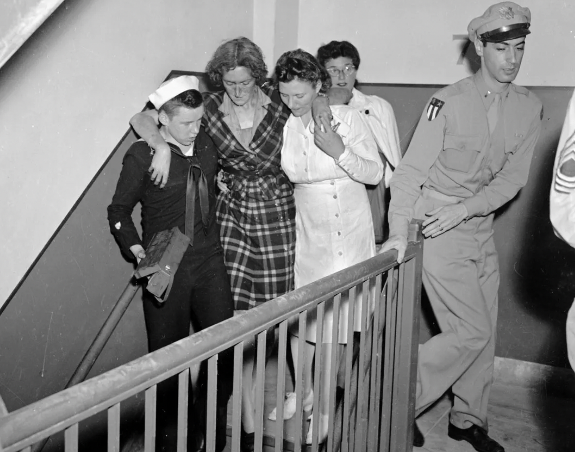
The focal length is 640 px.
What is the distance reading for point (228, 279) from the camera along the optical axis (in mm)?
2871

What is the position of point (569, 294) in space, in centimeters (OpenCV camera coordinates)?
(157, 38, 356)

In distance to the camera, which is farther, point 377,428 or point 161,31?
point 161,31

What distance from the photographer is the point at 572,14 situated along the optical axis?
3395 mm

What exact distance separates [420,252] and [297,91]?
87 cm

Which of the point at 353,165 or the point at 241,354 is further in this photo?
the point at 353,165

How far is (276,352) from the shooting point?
3.76 metres

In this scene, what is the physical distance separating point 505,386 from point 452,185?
1526 mm

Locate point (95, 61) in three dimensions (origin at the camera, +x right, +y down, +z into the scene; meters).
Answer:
(-0.81, -0.69, 2.69)

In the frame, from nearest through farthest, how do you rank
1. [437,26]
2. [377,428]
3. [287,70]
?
1. [377,428]
2. [287,70]
3. [437,26]

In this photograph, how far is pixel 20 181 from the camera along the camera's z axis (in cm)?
244

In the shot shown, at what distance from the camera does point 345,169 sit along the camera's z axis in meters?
2.72

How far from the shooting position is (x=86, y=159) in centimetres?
272

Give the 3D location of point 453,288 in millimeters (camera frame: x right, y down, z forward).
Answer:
(746, 282, 2873)

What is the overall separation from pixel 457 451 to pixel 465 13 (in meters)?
2.36

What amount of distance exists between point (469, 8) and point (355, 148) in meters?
1.40

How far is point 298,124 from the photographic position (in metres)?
2.84

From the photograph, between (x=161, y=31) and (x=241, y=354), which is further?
(x=161, y=31)

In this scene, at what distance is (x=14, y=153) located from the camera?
239 cm

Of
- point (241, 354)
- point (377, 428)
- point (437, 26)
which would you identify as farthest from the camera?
point (437, 26)

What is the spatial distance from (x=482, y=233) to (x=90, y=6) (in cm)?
198

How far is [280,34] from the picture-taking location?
3.87 m

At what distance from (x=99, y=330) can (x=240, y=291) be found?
2.23ft
